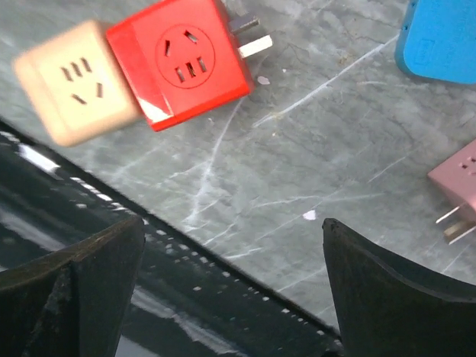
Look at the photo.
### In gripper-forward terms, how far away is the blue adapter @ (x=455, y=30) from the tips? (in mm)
112 millimetres.

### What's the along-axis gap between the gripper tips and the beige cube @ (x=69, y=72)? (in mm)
78 millimetres.

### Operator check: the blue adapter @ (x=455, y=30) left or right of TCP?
Right.

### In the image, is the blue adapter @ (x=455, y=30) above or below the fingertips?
Above.

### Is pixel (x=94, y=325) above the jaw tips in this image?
No.

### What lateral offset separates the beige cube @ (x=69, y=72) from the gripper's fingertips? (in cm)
9.0 centimetres left.

